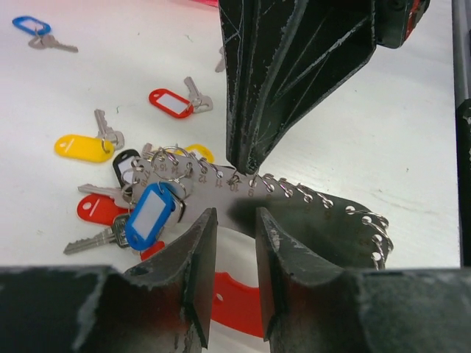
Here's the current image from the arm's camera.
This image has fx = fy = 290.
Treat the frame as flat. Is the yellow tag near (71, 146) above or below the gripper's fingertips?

above

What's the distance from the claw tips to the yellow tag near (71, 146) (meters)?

0.163 meters

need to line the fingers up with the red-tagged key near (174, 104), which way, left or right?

left

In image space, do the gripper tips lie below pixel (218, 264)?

no

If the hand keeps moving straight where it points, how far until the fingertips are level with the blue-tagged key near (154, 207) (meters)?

0.013 meters

